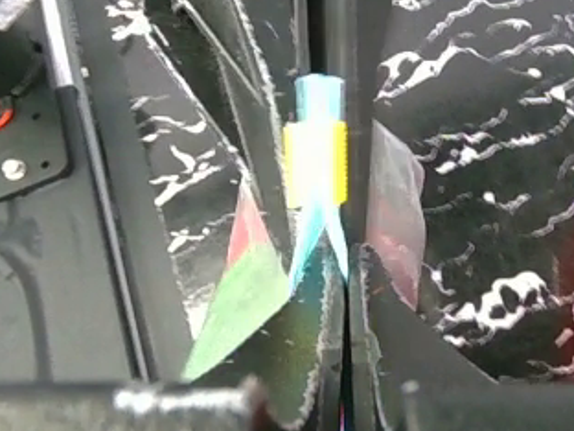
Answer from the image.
Which is at a greater distance from the camera, the surface at (70, 369) or the surface at (424, 334)?
The surface at (70, 369)
What's the camera depth reading for the surface at (142, 352) in centimetres?
44.7 cm
Distance to the surface at (72, 306) exceeds distance to the surface at (262, 369) by how much in centimetres?
38.0 cm
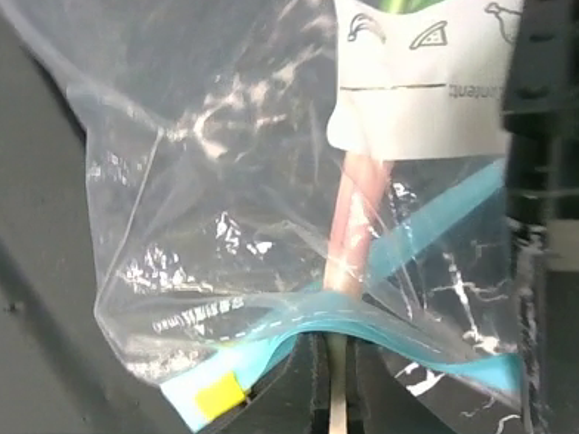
Which is at a greater distance from the camera, the surface at (148, 192) or the surface at (545, 18)?
The surface at (148, 192)
What's the camera depth reading for the surface at (80, 417) in centimetres?
25.2 cm
